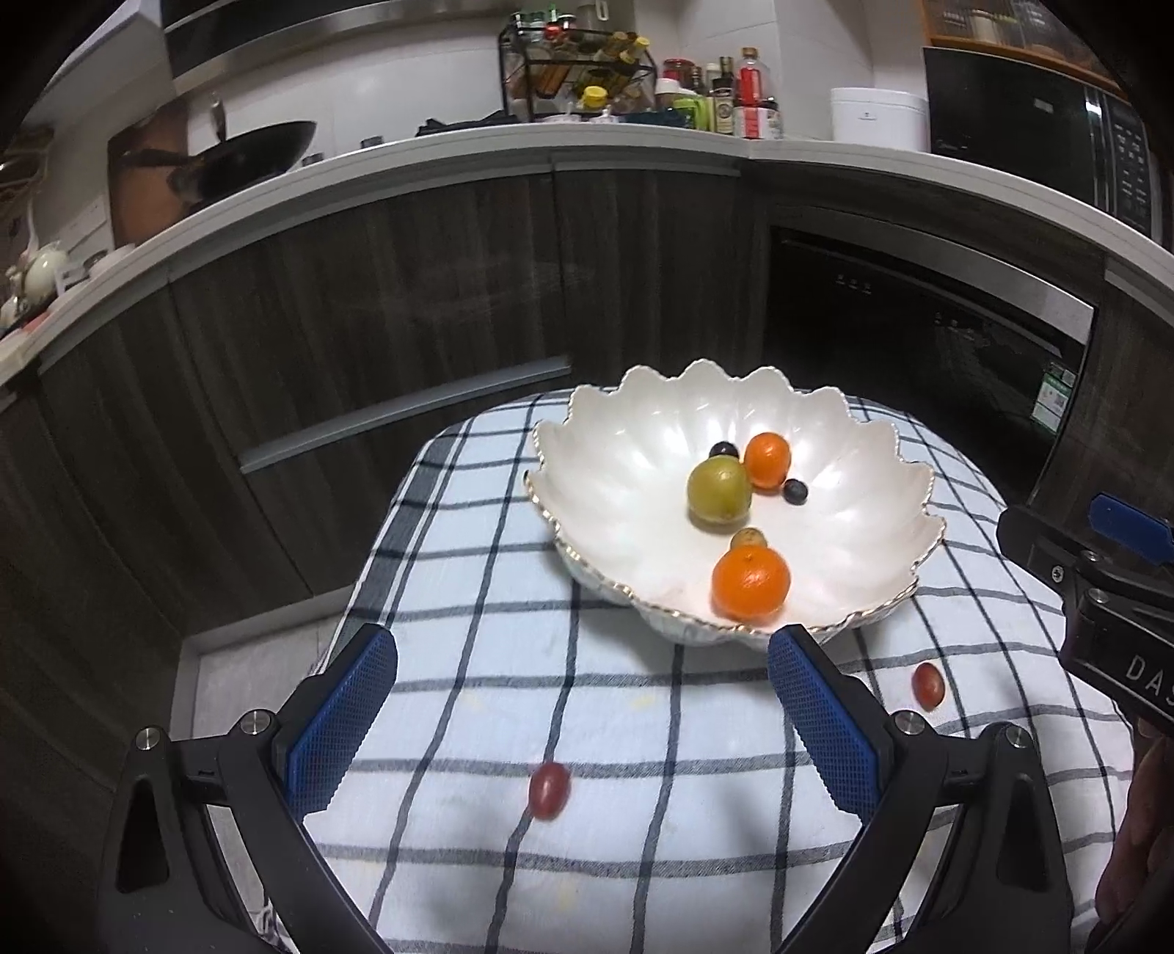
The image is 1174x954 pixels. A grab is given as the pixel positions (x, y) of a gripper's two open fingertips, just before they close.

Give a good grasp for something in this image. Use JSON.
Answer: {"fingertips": [[924, 660], [930, 719]]}

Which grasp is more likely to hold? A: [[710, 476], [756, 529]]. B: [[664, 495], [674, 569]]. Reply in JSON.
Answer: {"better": "A", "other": "misses"}

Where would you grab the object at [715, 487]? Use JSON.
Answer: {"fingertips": [[671, 498], [758, 498]]}

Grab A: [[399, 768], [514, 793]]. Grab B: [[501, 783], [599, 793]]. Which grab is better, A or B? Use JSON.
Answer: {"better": "B", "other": "misses"}

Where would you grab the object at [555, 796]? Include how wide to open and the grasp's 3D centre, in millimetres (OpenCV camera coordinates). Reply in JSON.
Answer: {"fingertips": [[486, 782], [614, 795]], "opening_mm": 62, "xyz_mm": [-16, 139, 183]}

